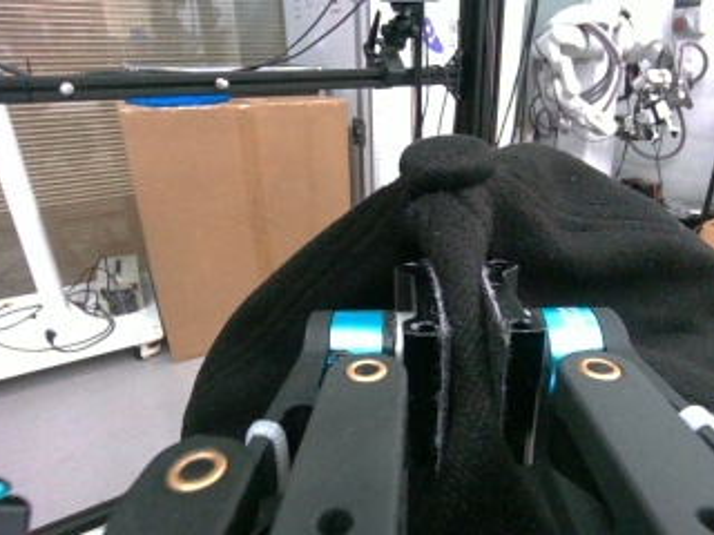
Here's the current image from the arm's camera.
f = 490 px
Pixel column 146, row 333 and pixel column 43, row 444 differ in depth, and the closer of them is pixel column 43, row 444.
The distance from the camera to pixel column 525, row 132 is 286 cm.
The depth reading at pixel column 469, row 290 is 9 cm.
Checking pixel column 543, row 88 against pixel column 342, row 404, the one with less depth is pixel column 342, row 404.
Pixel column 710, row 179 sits 246 cm from the camera.
